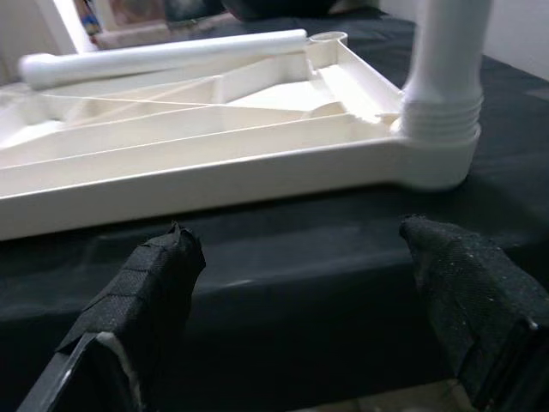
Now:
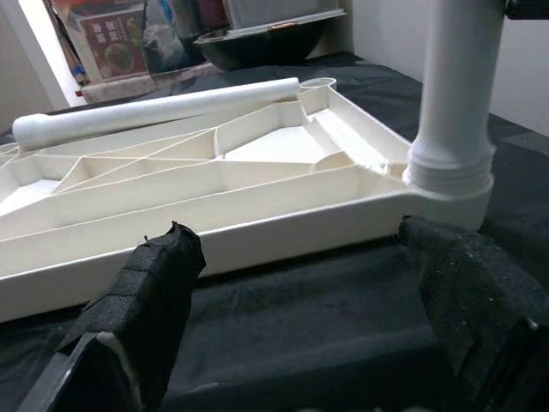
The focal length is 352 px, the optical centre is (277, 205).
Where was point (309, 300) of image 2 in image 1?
[311, 230]
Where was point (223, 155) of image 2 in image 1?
[236, 100]
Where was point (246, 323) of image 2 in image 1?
[248, 247]
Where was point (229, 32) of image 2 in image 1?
out of view
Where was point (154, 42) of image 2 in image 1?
out of view
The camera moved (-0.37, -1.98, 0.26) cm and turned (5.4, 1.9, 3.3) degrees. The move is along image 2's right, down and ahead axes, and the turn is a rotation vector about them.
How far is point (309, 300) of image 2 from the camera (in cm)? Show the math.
Match in image 1: (311, 230)
Lens distortion: small
With the camera's turn undone = (311, 230) rotated by (-5.4, -1.9, -3.3) degrees = (302, 262)
Parallax in y = 262 − 300 = -38 px
Pixels from centre = 262 − 205 = 57 px
Depth = (focal length × move down − pixels from centre × move ahead) ÷ parallax = (352 × (-1.98) − 57 × 0.26) ÷ (-38) = (-696.96 − 14.82) ÷ (-38) = -711.78 ÷ (-38) = 18.7 cm
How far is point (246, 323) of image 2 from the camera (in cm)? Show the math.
Match in image 1: (248, 247)
Lens distortion: small
With the camera's turn undone = (248, 247) rotated by (-5.4, -1.9, -3.3) degrees = (239, 283)
Parallax in y = 283 − 323 = -40 px
Pixels from centre = 283 − 205 = 78 px
Depth = (focal length × move down − pixels from centre × move ahead) ÷ parallax = (352 × (-1.98) − 78 × 0.26) ÷ (-40) = (-696.96 − 20.28) ÷ (-40) = -717.24 ÷ (-40) = 17.9 cm
